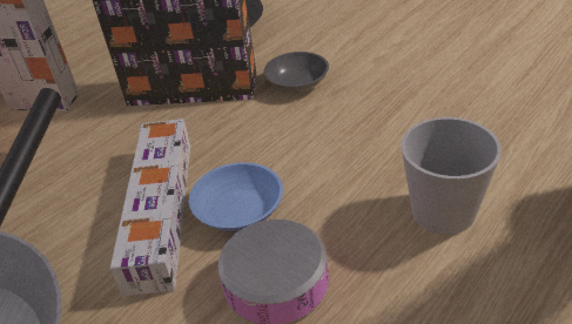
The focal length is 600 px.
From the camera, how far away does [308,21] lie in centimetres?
82.5

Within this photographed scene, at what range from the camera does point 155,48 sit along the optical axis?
0.656m

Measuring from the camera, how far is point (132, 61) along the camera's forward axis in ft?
2.193

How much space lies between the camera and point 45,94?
0.605m

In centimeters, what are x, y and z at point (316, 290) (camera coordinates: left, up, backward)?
(-2.3, -9.7, -45.2)

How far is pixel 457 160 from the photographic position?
526 millimetres

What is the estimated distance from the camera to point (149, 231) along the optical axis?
0.496 meters

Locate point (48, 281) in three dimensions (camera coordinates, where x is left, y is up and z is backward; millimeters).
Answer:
(182, -91, -465)

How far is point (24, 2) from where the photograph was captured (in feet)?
2.054

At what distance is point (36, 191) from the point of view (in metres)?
0.607

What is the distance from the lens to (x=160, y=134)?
0.598 metres
